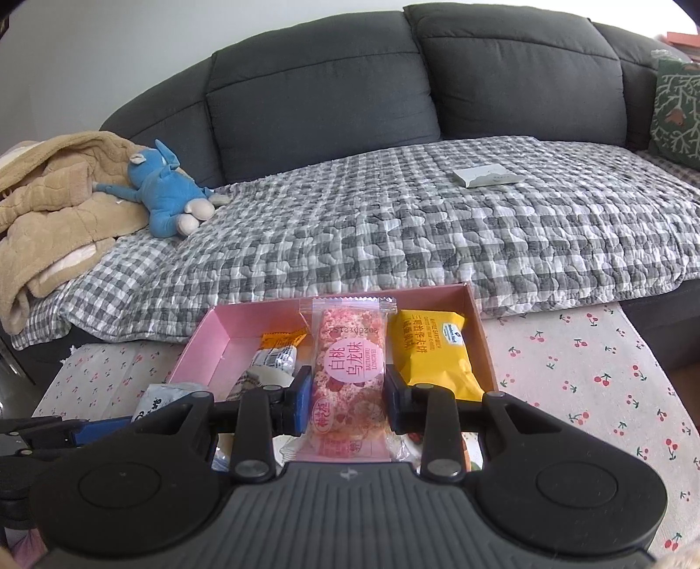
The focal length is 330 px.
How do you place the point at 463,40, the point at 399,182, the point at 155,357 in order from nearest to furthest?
the point at 155,357 < the point at 399,182 < the point at 463,40

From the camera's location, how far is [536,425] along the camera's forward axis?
69mm

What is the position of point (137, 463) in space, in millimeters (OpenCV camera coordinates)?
(-43, 34, 50)

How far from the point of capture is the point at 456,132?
0.680 m

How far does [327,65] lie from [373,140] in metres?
0.235

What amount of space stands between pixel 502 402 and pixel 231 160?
0.840 meters

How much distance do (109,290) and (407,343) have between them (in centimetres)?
50.4

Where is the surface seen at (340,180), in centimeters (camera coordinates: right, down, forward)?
(-1.2, -21.0, 56.2)

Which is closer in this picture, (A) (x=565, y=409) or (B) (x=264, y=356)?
(A) (x=565, y=409)

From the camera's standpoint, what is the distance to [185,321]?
0.355 metres

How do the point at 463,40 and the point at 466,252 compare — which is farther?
the point at 463,40

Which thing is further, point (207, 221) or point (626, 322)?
point (207, 221)

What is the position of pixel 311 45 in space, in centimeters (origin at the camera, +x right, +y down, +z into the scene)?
(-9.1, -64.4, 64.6)

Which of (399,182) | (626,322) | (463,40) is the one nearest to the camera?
(626,322)

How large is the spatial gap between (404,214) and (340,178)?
281 mm

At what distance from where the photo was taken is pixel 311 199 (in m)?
0.507

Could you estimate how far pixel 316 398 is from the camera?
0.123 meters

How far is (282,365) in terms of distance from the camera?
265 mm

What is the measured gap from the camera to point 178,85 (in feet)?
2.425

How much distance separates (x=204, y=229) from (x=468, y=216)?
44.2 centimetres

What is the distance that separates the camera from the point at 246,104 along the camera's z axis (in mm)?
691

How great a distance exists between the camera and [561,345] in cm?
24.2

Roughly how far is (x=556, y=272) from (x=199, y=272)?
1.332 feet
